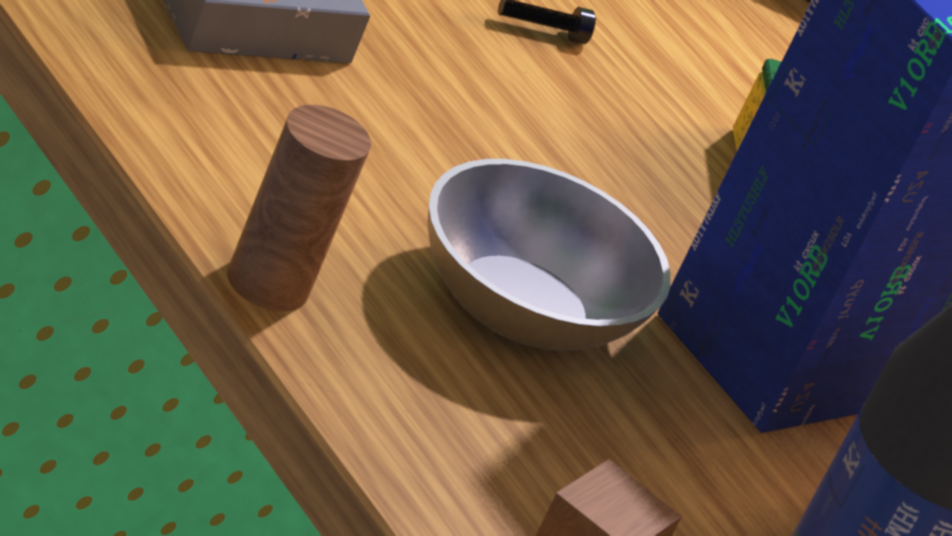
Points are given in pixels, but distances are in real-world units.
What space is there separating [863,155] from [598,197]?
125mm

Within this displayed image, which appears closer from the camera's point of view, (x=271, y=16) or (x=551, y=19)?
(x=271, y=16)

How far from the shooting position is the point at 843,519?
41.71 inches

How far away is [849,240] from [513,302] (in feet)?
0.401

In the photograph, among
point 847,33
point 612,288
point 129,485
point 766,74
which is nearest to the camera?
point 847,33

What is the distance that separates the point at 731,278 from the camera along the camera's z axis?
48.88 inches

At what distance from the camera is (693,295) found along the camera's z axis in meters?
1.259

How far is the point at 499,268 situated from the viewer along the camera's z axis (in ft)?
4.122

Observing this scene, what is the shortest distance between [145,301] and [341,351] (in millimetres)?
859

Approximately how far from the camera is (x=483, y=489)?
1.155 m

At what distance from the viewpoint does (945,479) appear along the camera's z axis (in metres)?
1.033

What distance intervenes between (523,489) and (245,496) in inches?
42.66

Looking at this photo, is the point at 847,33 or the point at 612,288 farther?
the point at 612,288

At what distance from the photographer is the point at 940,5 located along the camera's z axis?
116.0 cm

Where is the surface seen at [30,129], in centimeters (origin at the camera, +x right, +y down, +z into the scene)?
(-17.0, -5.3, 127.3)

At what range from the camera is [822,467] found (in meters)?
1.236

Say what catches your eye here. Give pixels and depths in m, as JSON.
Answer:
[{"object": "cylinder", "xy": [298, 207], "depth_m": 1.166}]

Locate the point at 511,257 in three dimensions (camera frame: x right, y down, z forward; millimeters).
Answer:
(13, -4, 1265)
